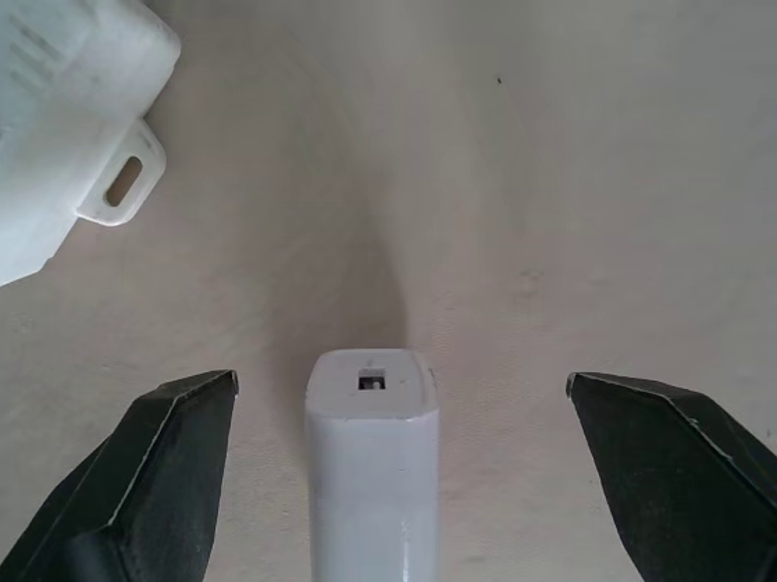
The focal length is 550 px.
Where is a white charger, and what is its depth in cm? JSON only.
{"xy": [373, 410], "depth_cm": 9.6}
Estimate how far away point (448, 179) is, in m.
0.118
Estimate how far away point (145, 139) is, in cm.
11.3
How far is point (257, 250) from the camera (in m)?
0.123
